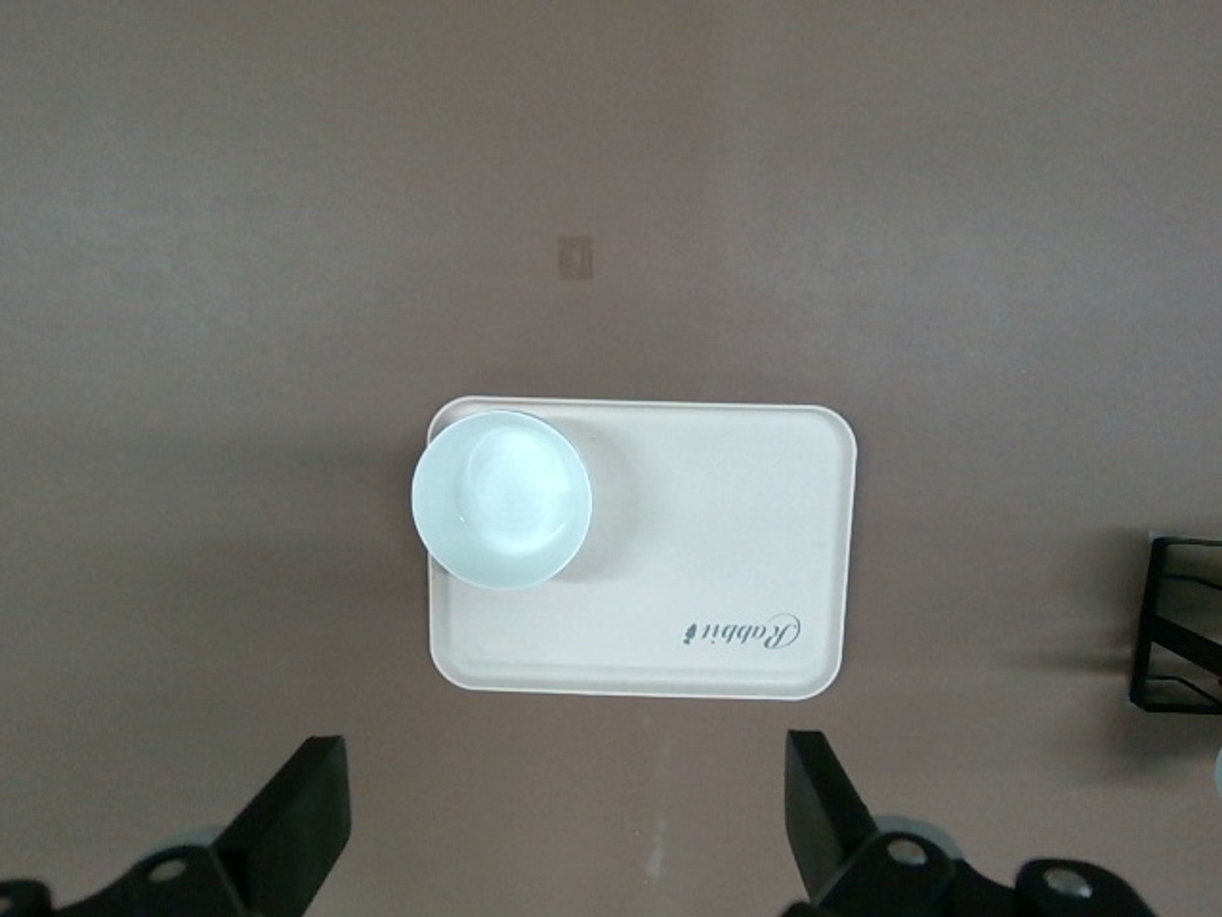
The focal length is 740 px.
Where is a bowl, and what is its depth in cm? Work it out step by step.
Position in the image: (503, 503)
Edge pixels: (411, 500), (590, 500)
Apparent span = 590 − 411 = 179 px
Real span ≈ 11.9 cm
Depth = focal length × real span ÷ apparent span = 740 × 11.9 ÷ 179 = 49.2 cm
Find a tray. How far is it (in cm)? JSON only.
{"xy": [726, 553], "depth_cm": 54.5}
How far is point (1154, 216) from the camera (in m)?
0.505
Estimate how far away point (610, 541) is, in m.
0.546
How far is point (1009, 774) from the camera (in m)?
0.566
